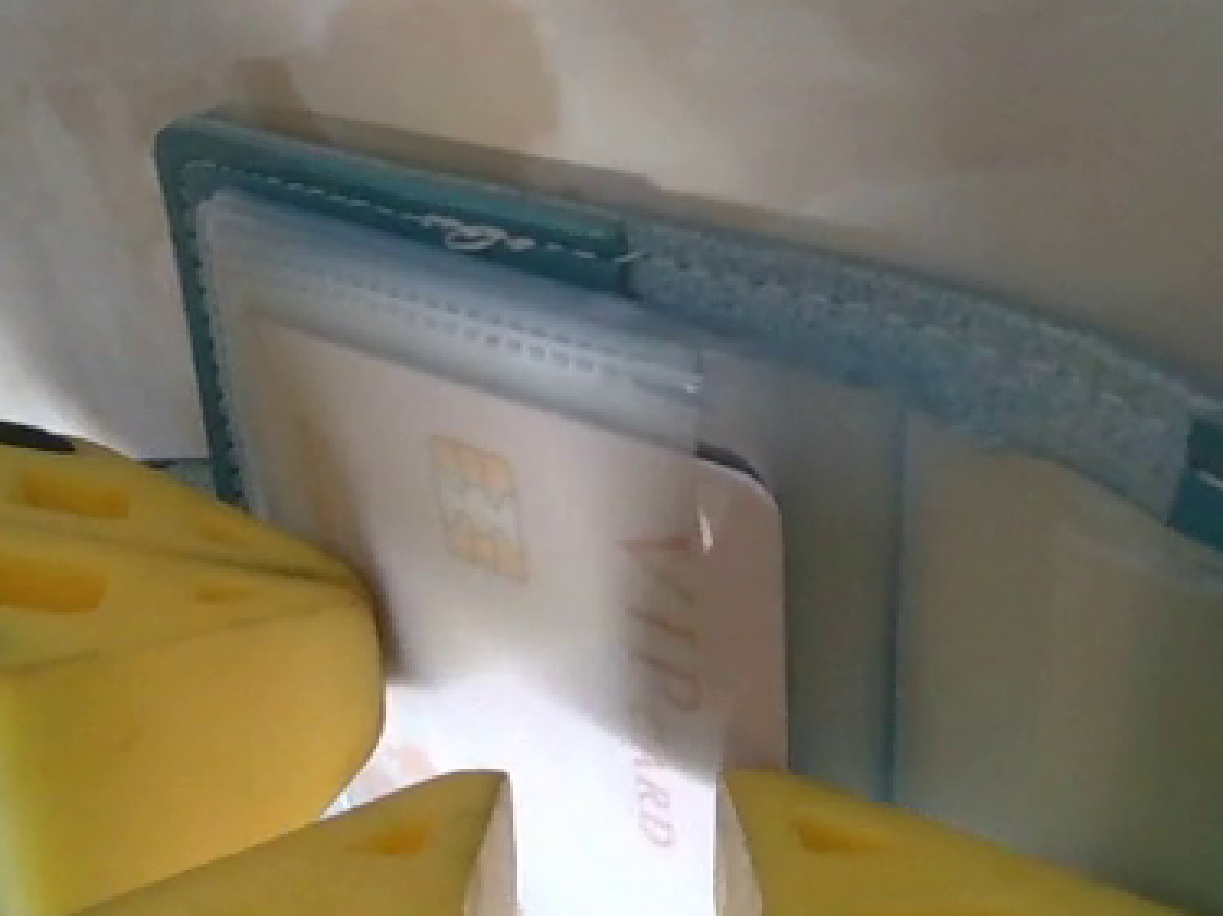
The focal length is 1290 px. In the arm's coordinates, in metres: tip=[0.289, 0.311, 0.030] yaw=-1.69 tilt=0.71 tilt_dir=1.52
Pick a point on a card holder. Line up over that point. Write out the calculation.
Card holder: pixel (1106, 626)
Spot straight below the gripper: (704, 748)
Gap right in the picture ≈ 0.027 m
Gap up in the picture ≈ 0.022 m
Picture right, in the arm's axes = (cos(yaw), sin(yaw)) = (cos(-1.69), sin(-1.69)) = (-0.119, -0.993)
Picture up, in the arm's axes = (-sin(yaw), cos(yaw)) = (0.993, -0.119)
Move = gap right × picture right + gap up × picture up = 0.027 × (-0.119, -0.993) + 0.022 × (0.993, -0.119) = (0.019, -0.029) m
Target = tip + move = (0.289, 0.311) + (0.019, -0.029) = (0.308, 0.282) m
Distance to move = √(0.019² + (-0.029)²) = 0.035 m
Lined up already (within 0.02 m)? 0.035 ≥ 0.02, so no
